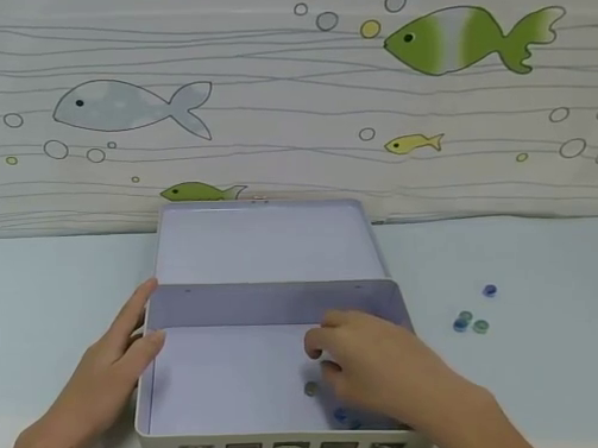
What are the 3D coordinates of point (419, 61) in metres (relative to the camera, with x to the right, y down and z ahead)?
(0.114, -0.176, 0.602)

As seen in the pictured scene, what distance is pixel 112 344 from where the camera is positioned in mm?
455

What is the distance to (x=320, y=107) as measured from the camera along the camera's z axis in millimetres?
627

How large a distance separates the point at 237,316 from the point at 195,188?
0.20 metres

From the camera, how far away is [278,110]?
0.62 m

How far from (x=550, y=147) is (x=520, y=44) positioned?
16.0 centimetres

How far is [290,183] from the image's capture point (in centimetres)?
68.9

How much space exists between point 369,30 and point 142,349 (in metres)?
0.40

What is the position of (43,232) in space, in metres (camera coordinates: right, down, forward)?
(-0.326, 0.010, 0.677)

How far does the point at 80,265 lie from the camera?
656 millimetres

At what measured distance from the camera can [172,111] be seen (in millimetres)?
600

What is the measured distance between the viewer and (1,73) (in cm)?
52.1

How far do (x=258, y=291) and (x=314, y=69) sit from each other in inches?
10.12

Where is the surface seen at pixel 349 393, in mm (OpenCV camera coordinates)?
(40, 150, 442)

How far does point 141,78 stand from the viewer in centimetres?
57.0

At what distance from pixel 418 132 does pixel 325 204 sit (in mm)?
136

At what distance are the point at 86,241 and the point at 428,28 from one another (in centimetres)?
46.7

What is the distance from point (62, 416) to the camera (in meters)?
0.40
